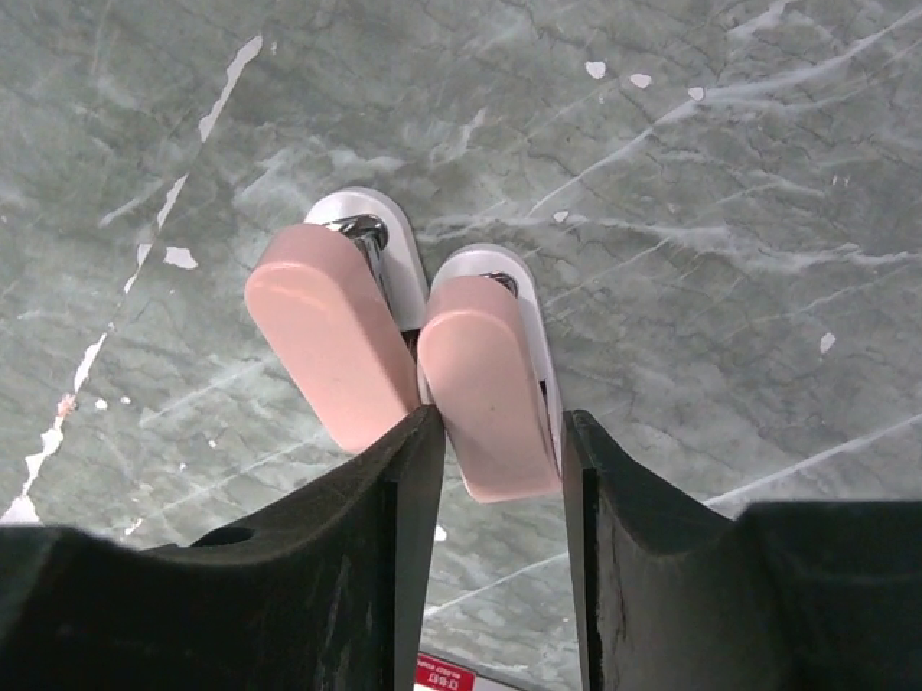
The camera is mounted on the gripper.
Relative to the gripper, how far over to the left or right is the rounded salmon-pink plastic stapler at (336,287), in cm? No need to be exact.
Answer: 3 to the left
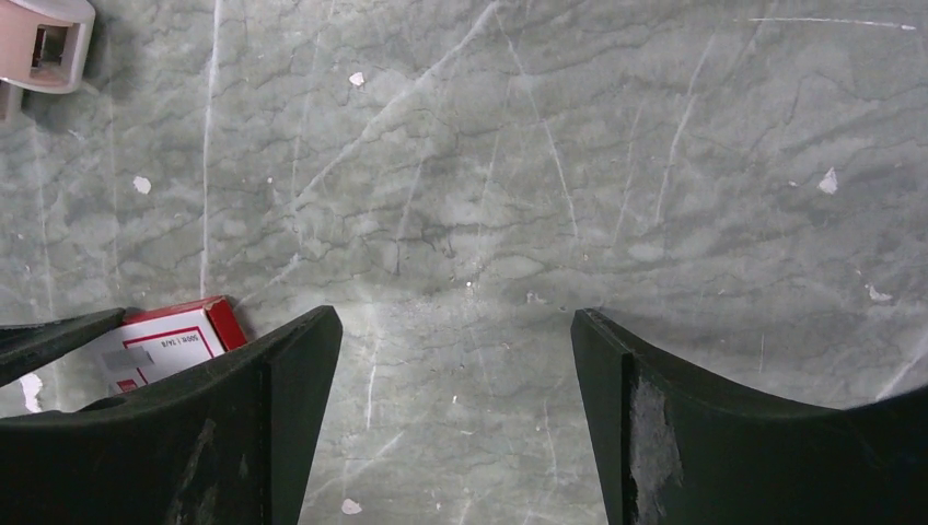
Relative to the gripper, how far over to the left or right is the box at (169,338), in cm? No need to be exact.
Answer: 11 to the left
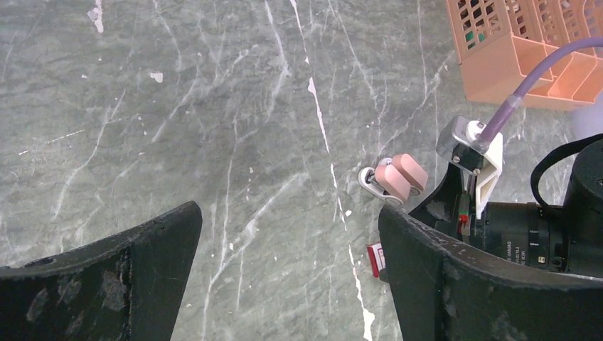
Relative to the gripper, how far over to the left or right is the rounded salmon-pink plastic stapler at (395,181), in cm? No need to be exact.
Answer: 12 to the right
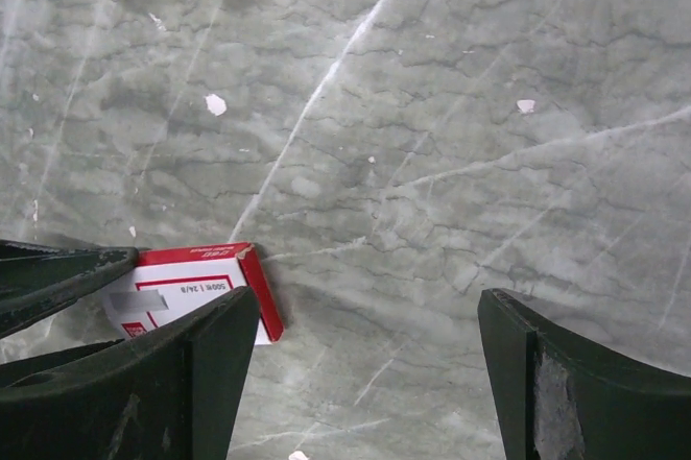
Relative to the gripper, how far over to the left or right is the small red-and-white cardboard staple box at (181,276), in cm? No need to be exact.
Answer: 7 to the left
